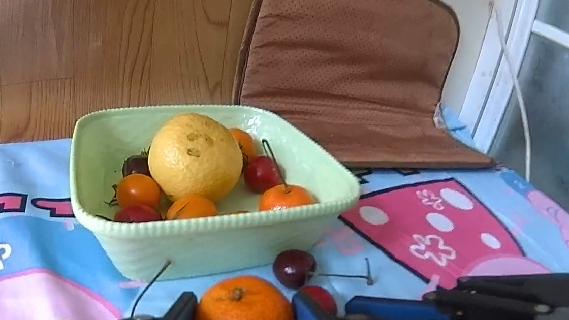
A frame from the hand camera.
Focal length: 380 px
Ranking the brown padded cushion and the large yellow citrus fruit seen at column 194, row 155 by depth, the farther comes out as the brown padded cushion.
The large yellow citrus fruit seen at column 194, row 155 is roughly 6.5 cm across.
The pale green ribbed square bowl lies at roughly 19.9 cm from the camera.
